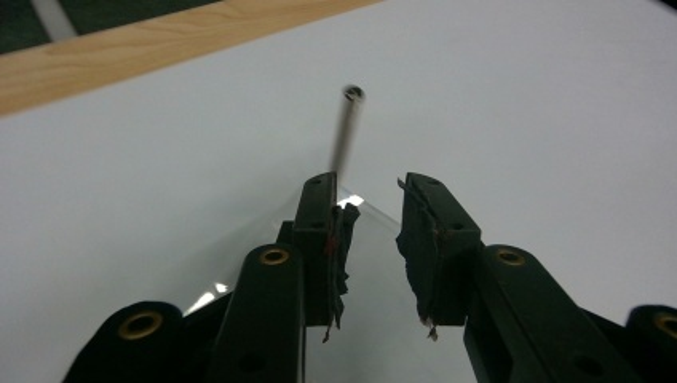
> How much distance separates the camera from the metal post @ 347,126?
a) 19 centimetres
b) 12 centimetres
c) 8 centimetres
d) 29 centimetres
a
> In this image, which is closer: the surface at 123,259 or the surface at 109,126?
a) the surface at 109,126
b) the surface at 123,259
b
> Is it more than 10 centimetres from the camera to the surface at 463,161?
a) Yes
b) No
a
> Quick one: the surface at 419,130 or the surface at 498,222, which is farther out from the camera?
a) the surface at 419,130
b) the surface at 498,222
a
> Tell me the distance from the camera to the surface at 82,50.
a) 11 centimetres
b) 22 centimetres
b
> I'd like the distance from the camera to the surface at 620,254.
a) 24 centimetres
b) 17 centimetres
b
> In three-dimensional space, how far apart are the metal post @ 347,126 and the surface at 82,50?
a) 18 centimetres
b) 25 centimetres
a
